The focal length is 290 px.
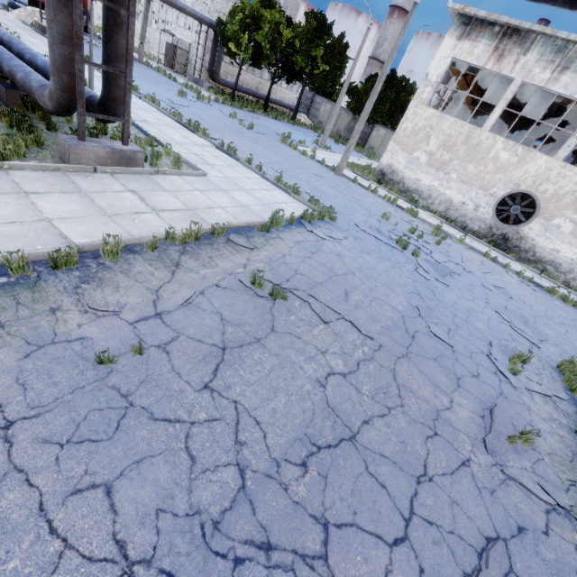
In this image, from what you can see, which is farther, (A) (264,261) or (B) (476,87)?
(B) (476,87)

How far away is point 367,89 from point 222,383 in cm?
4201

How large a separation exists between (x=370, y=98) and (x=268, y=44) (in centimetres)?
1679

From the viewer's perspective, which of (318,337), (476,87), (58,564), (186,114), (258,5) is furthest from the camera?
(476,87)

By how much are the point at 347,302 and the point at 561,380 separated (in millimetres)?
6064

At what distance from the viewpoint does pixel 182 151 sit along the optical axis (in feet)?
35.7

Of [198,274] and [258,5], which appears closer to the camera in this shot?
[198,274]

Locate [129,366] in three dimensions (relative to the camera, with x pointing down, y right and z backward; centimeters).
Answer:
(95, -194, -353)

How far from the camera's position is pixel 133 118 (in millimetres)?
11750

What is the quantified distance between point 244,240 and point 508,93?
18849mm

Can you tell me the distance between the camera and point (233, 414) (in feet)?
11.6

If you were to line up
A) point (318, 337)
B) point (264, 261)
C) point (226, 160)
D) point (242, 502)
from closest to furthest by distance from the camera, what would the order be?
point (242, 502) → point (318, 337) → point (264, 261) → point (226, 160)

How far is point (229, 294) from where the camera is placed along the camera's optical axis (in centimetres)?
529

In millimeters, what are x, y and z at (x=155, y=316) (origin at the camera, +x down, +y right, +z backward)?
(420, -1966, -4266)

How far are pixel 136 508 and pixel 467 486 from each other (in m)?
4.10

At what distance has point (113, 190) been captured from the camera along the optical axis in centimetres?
669

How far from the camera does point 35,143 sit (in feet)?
22.7

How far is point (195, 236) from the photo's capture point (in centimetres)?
616

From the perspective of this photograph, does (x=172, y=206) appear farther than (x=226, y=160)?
No

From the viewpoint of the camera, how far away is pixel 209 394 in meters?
3.62

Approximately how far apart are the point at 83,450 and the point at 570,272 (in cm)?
2303

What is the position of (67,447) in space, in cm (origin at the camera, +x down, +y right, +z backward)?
(148, -206, -269)

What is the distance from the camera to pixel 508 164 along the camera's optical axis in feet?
55.5
